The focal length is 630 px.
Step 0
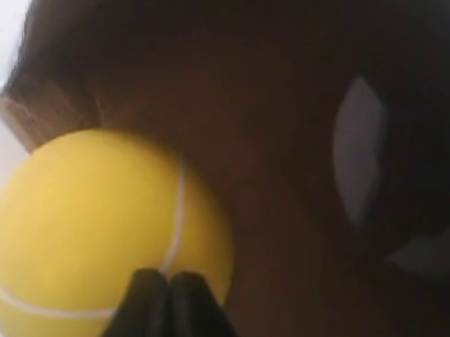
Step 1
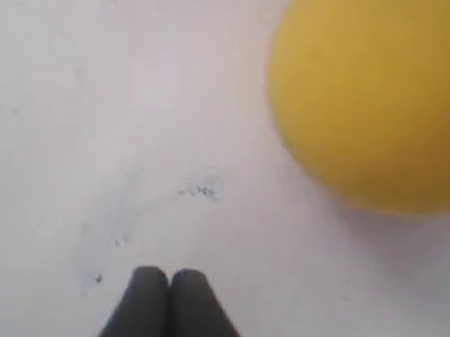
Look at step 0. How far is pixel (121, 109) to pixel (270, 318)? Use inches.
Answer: The actual distance between pixel (121, 109) and pixel (270, 318) is close to 3.2 in.
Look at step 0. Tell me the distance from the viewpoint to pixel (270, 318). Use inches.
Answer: In camera coordinates, pixel (270, 318) has a depth of 8.0 in.
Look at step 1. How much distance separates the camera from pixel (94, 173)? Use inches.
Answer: Looking through the camera, pixel (94, 173) is about 6.1 in away.
